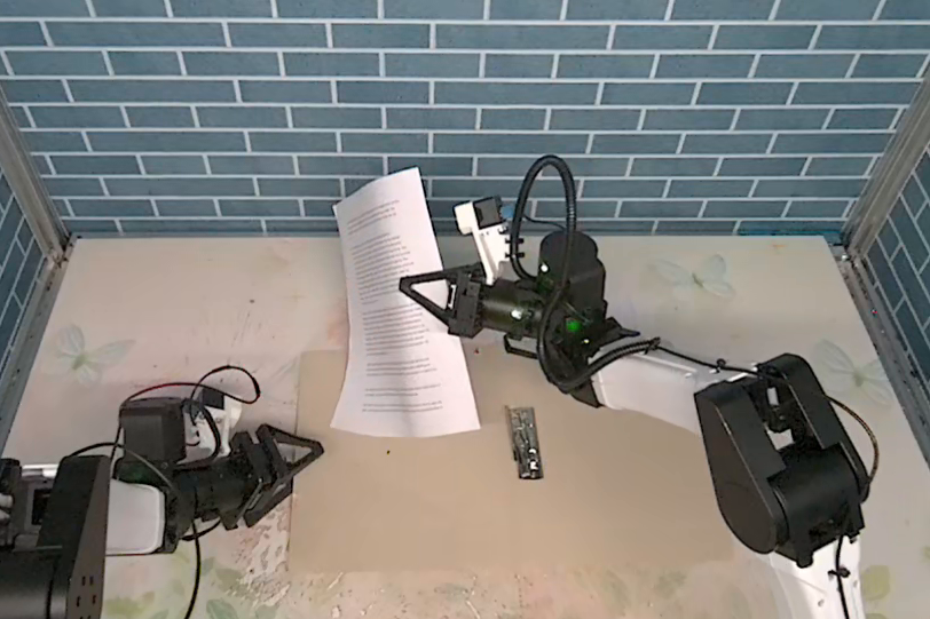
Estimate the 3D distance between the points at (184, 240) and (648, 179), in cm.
68.6
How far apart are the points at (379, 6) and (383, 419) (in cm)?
49.3
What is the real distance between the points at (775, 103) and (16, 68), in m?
0.98
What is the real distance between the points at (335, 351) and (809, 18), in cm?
71.5
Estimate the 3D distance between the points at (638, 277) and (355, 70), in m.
0.50
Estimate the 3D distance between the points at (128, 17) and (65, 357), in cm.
43.9
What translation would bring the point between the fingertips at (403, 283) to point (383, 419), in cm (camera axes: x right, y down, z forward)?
-2.7, 16.2, 6.9
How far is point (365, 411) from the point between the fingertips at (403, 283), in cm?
18.9
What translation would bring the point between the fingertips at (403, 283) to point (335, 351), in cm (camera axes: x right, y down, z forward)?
-9.5, 8.5, 16.4
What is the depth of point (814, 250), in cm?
125.3
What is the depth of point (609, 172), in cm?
119.4
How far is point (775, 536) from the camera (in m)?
0.60
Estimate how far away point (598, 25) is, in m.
1.02
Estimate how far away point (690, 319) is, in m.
1.17
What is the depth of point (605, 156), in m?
1.17
